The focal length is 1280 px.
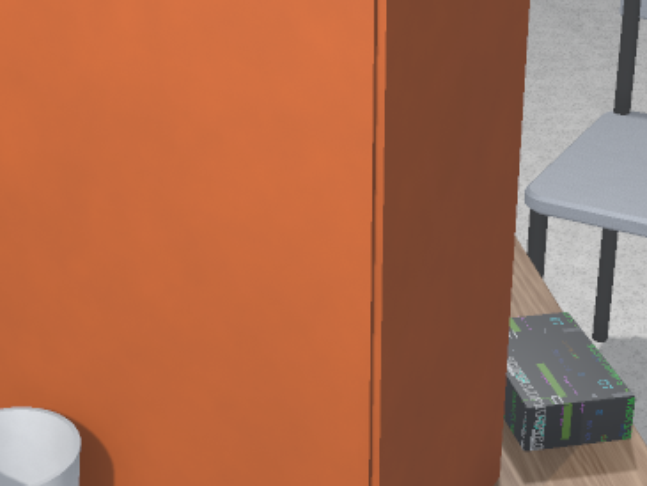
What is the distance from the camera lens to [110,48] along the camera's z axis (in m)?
0.628

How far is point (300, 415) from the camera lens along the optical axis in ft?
2.200

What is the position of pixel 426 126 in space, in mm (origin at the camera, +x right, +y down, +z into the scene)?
(49, -56, 627)

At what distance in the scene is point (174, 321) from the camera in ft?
2.247

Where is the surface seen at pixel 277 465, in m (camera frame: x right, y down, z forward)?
(-0.025, 0.119, 0.693)

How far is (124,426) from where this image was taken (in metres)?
0.737

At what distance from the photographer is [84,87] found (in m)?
0.646

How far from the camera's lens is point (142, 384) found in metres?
0.716

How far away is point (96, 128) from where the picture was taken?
2.145 ft

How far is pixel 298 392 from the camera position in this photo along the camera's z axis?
0.664 meters

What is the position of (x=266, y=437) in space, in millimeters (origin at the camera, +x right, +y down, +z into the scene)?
(-30, 103, 688)

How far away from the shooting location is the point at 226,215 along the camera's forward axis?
63.8cm
